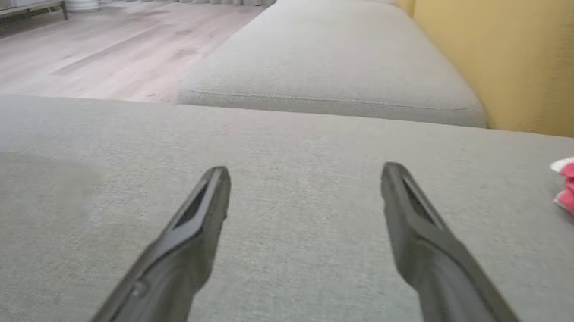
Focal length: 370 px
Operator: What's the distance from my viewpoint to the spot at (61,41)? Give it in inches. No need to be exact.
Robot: 90 in
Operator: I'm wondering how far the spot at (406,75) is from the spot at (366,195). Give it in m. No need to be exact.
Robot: 0.44 m
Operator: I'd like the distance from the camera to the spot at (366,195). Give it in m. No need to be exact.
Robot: 0.30 m
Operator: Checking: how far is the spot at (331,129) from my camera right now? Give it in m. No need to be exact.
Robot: 0.41 m
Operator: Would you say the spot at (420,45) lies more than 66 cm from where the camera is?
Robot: yes
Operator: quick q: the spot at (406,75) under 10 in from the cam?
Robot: no
